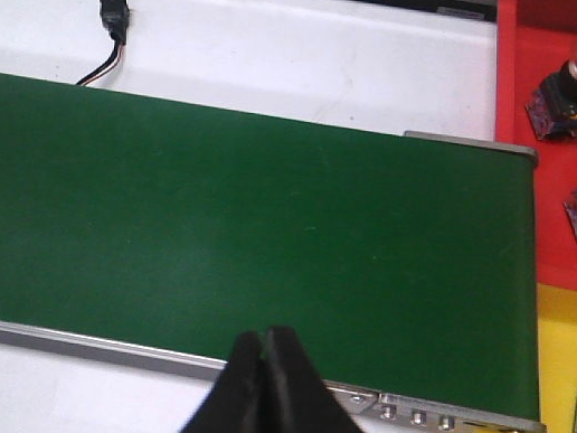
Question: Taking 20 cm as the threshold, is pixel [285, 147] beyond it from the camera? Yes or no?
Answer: Yes

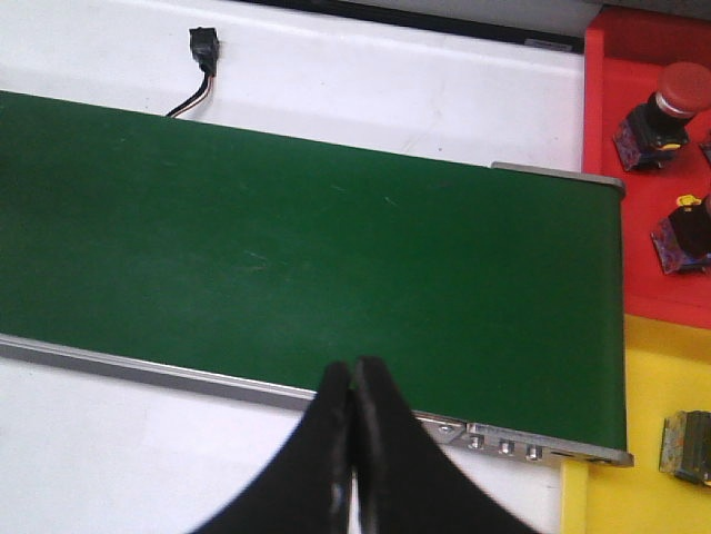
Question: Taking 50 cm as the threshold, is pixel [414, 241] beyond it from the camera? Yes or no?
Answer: No

